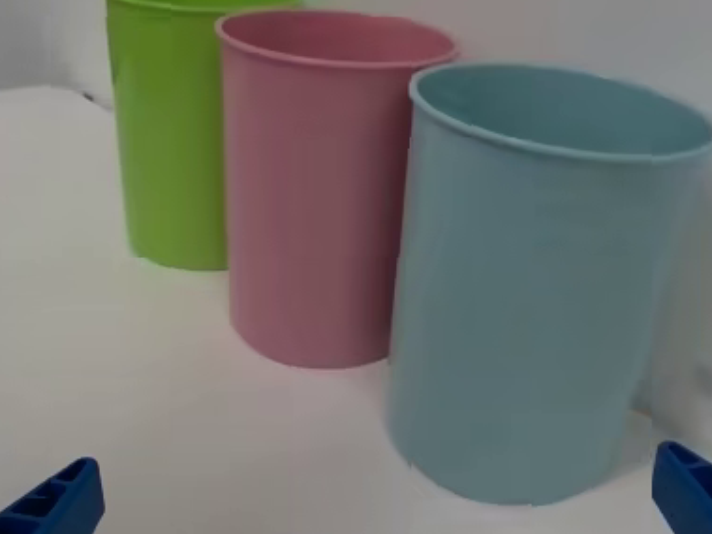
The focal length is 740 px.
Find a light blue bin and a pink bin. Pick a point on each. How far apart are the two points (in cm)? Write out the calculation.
Light blue bin: at (536, 251), depth ≈ 35.2 cm
Pink bin: at (316, 134), depth ≈ 44.5 cm
Gap in the image plane ≈ 13.2 cm
Depth gap = 44.5 − 35.2 = 9.3 cm
Total distance = √(gap in the image plane² + depth gap²) = √(13.2² + 9.3²) = 16.1 cm
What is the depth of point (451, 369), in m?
0.407
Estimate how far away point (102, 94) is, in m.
0.992
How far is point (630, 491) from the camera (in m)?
0.453
